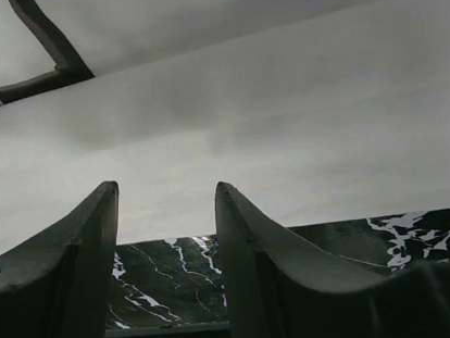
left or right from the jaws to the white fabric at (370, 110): Right
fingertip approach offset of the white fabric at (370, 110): 18 mm
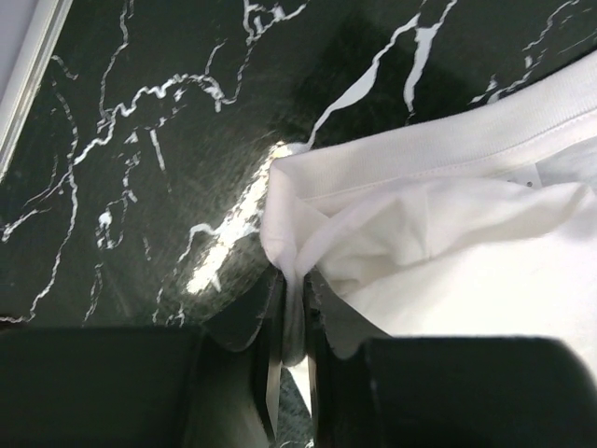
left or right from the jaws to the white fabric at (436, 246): Right
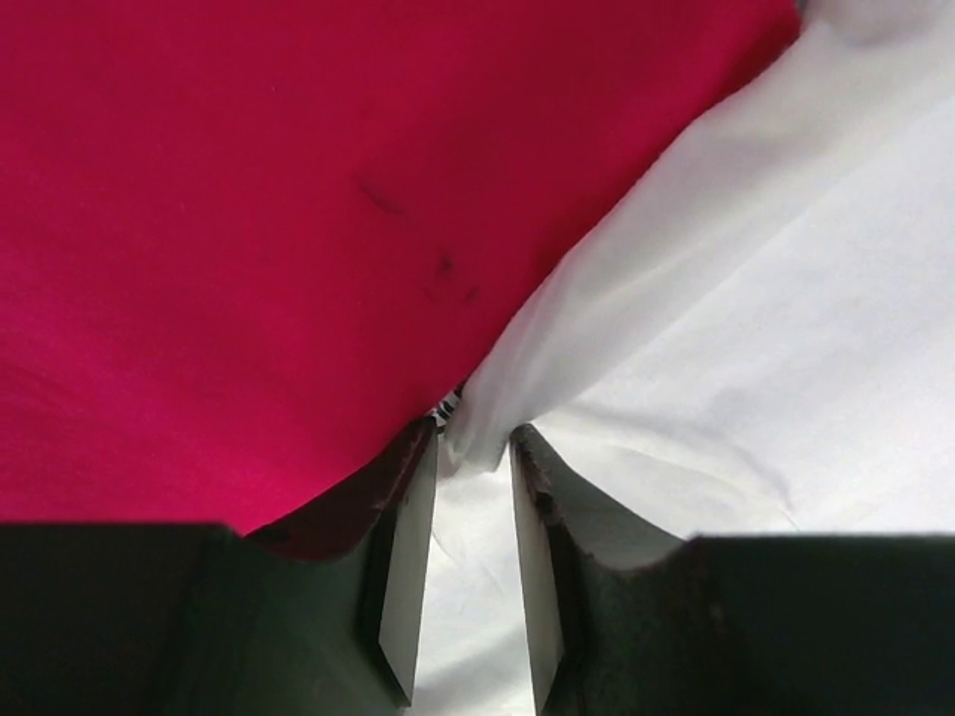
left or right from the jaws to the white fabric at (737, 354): Right
